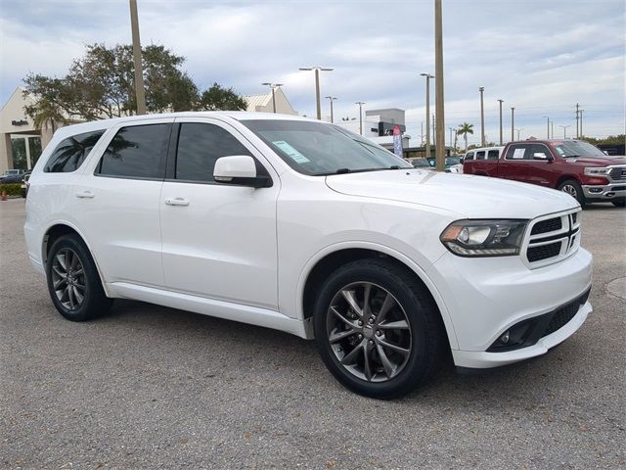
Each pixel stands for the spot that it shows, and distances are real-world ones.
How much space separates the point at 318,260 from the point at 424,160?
106 ft

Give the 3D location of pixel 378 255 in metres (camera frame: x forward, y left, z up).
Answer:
(3.40, -0.38, -0.12)

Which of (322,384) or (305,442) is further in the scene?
(322,384)

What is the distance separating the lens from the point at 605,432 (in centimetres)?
291

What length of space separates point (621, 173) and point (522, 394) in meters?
12.1

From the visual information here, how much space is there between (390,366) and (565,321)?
1.09 m

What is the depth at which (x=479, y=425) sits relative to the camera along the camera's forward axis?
3049 millimetres

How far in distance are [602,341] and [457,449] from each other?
2044 millimetres

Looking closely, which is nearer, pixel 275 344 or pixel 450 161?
pixel 275 344

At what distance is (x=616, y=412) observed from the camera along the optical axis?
10.2 feet

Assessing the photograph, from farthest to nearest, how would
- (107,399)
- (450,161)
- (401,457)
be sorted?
(450,161)
(107,399)
(401,457)

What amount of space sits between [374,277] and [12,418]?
2235 mm

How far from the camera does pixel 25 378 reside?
3.93 meters

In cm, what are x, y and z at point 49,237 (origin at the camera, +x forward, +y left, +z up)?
(550, 252, -2)

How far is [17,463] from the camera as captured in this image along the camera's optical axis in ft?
9.23

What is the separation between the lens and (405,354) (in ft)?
10.7

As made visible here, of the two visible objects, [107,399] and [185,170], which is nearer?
[107,399]

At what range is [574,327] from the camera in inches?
136

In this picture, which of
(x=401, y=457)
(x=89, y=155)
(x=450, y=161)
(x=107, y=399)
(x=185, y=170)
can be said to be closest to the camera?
(x=401, y=457)

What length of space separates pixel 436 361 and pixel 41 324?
379 cm

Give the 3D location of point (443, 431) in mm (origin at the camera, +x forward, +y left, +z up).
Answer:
(2994, -680, -1021)

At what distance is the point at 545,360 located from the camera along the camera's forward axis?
12.8 feet

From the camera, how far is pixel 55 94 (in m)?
29.5
